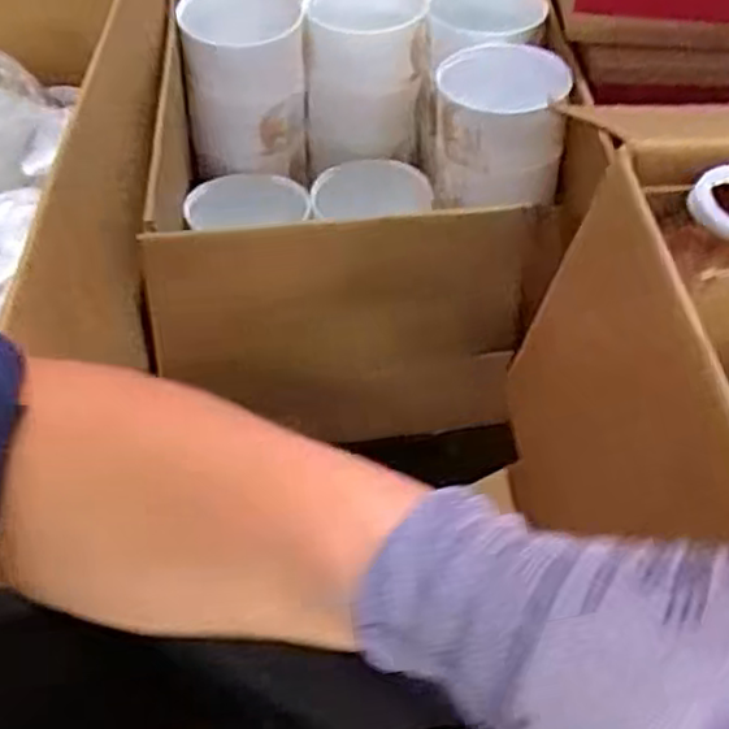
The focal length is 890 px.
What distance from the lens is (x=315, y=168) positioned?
1.105 m

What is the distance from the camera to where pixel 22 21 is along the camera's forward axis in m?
0.963

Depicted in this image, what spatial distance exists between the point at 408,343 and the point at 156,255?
9.48 inches

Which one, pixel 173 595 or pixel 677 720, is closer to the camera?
pixel 677 720

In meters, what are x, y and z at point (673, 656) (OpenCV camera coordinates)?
(0.071, 0.067, 0.202)

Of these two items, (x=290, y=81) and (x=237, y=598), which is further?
(x=290, y=81)

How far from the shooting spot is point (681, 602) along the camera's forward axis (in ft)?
0.683

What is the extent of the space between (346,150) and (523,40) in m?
0.254

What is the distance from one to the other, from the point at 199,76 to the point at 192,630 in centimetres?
80.0

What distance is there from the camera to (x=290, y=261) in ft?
2.589

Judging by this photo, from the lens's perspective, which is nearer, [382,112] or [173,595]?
[173,595]

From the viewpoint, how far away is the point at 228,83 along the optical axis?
3.254 ft

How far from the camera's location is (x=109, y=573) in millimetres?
320

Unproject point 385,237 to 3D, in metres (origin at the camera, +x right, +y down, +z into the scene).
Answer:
(0.018, -0.112, 0.781)

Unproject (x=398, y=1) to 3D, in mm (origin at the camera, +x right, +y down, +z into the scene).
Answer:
(39, -419, 1024)

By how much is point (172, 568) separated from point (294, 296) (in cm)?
53.0

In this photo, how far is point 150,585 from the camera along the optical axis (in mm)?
310

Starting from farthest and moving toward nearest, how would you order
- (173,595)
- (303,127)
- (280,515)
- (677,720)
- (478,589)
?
1. (303,127)
2. (173,595)
3. (280,515)
4. (478,589)
5. (677,720)

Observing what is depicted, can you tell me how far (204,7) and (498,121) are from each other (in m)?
0.390

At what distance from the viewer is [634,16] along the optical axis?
0.932 m

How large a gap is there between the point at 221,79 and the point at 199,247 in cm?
30.7

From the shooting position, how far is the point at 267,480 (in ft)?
0.949

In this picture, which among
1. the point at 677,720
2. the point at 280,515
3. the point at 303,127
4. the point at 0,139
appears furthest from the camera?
the point at 303,127
